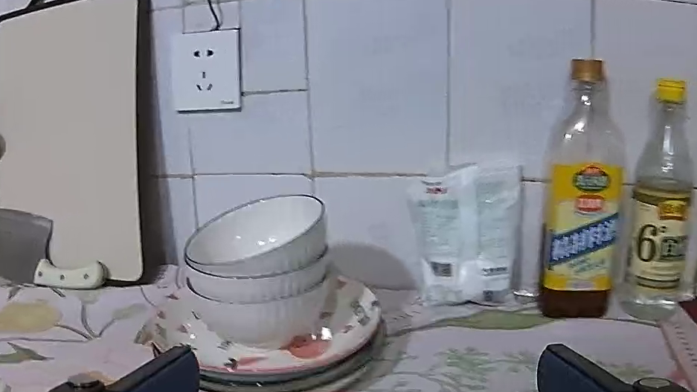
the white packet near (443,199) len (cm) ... 13.3
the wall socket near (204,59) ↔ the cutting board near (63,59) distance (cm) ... 20.0
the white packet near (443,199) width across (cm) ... 6.2
